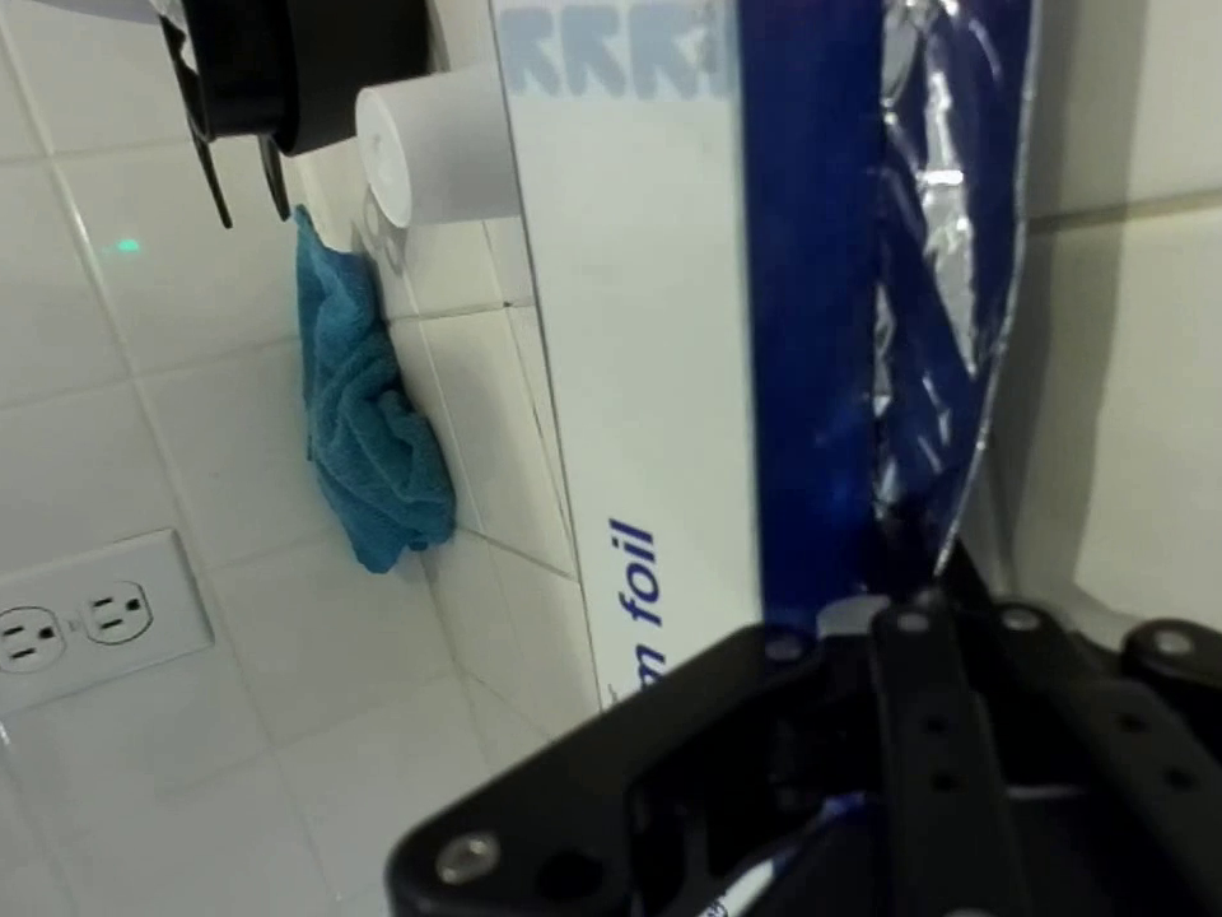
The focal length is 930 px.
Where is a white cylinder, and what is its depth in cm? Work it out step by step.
Pixel: (452, 147)
Edges: (421, 78), (449, 223)
Apparent size = √((449 − 421)² + (223 − 78)²) = 148 px
Actual size ≈ 3.9 cm
Distance from the camera = focal length × actual size ÷ apparent size = 930 × 3.9 ÷ 148 = 24.5 cm
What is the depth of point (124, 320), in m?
0.501
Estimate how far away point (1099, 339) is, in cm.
15.1
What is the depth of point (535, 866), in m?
0.085
